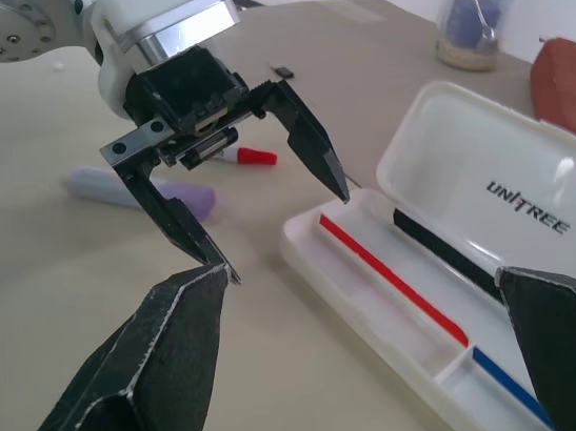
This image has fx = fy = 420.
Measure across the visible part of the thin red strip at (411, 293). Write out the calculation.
Actual size: about 12.7 cm
Edges: (320, 217), (468, 341)
Size in pixels = sqrt((468 - 320)^2 + (341 - 217)^2) = 193 px
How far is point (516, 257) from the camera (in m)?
0.247
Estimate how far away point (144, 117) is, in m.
0.202
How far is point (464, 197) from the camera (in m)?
0.266
